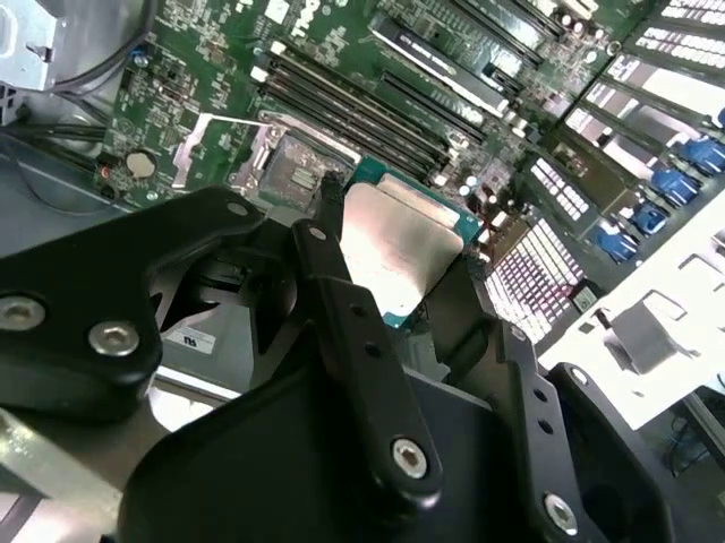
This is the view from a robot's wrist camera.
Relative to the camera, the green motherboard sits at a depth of 31.7 centimeters.
